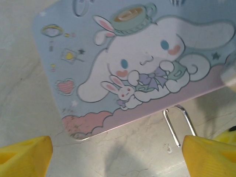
Prompt: Need to know: does aligning with the tin seen at (230, 76) require a leftward move of the jaws?
(A) No
(B) Yes
Response: (A) No

Prompt: Looking at the wrist camera feed, what's the up/down separation between the tin seen at (230, 76) and the gripper's pointing line?
(A) down: 47 mm
(B) up: 47 mm
Response: (B) up: 47 mm

